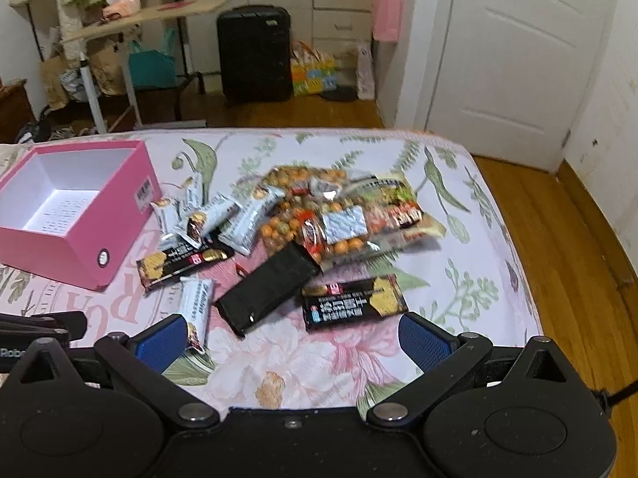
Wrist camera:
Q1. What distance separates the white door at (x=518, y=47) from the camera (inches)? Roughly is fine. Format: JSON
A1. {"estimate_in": 37}

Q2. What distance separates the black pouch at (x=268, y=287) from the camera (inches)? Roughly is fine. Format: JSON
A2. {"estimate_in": 14}

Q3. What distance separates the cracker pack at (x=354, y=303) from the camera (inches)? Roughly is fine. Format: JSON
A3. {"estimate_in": 14}

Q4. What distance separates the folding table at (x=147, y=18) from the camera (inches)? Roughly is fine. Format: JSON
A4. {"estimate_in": 32}

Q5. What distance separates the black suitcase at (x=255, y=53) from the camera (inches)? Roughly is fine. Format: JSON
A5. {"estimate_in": 58}

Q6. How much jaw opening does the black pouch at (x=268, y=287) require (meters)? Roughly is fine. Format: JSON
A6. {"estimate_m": 0.05}

